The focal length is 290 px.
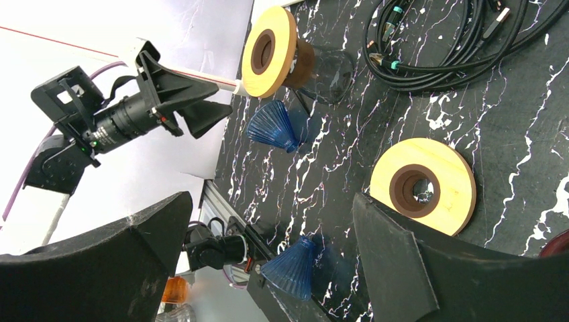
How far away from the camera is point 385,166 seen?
1.184 ft

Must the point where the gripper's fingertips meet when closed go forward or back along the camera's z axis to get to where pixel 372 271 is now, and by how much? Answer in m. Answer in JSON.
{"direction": "back", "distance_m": 0.031}

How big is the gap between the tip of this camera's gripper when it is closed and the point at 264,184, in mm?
484

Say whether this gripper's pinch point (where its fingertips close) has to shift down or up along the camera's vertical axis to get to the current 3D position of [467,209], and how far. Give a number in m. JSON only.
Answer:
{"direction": "down", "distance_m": 0.027}

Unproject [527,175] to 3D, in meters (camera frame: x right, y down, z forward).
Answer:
(0.224, 0.011, 0.266)

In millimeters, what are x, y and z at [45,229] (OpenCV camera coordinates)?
(-348, 95, 417)

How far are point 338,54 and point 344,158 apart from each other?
0.520 ft

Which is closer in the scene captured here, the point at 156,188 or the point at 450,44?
the point at 450,44

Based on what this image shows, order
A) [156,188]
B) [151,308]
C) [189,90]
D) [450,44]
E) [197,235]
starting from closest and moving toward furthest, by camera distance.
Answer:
[151,308]
[450,44]
[189,90]
[197,235]
[156,188]

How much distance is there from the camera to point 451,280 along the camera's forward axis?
0.063 m

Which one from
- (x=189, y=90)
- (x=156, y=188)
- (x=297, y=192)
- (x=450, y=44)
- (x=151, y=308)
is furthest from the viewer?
(x=156, y=188)

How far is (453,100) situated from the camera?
0.325 metres

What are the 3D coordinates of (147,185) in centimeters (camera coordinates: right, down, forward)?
(-37.9, 5.9, 79.7)

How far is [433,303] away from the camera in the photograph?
0.071 m

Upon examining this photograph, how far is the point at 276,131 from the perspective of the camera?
1.762 feet

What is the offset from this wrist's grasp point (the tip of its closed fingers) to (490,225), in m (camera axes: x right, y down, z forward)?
(0.213, 0.044, 0.137)

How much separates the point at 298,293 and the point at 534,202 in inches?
12.40

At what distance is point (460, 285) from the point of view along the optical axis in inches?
2.38

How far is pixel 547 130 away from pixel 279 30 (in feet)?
0.974

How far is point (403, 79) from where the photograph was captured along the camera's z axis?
1.177ft

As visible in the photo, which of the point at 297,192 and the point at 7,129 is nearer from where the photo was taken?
the point at 297,192

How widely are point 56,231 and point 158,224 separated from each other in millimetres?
810

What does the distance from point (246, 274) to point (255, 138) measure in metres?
0.320

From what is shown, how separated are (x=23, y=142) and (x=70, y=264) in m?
0.760

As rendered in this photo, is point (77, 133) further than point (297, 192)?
No

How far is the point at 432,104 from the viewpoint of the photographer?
344 millimetres

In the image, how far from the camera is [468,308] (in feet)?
0.199
